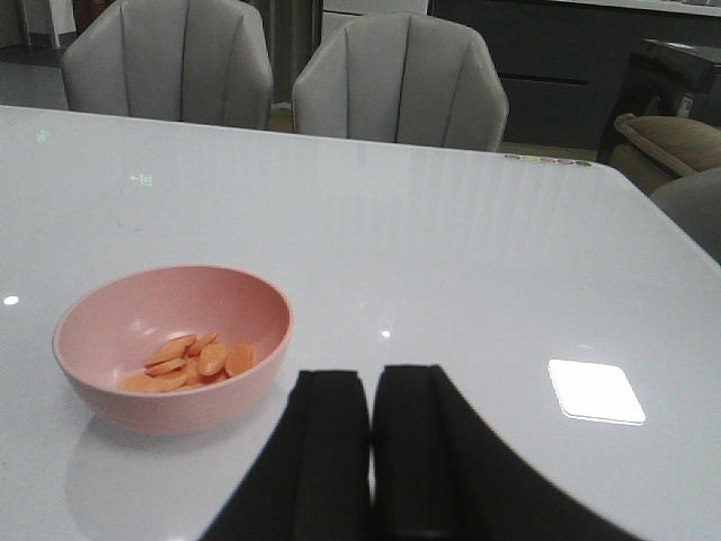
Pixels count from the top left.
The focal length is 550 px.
Checking pixel <713, 365> against pixel <384, 210>, the farther from the camera turns out to be pixel <384, 210>.
The distance between the camera and pixel <30, 373> comes out to 367 millimetres.
The image puts pixel <697, 380> at a depth of 424 millimetres.
Comparing how far pixel <357, 302> and pixel <293, 435> are from the camera, the farther is pixel <357, 302>.
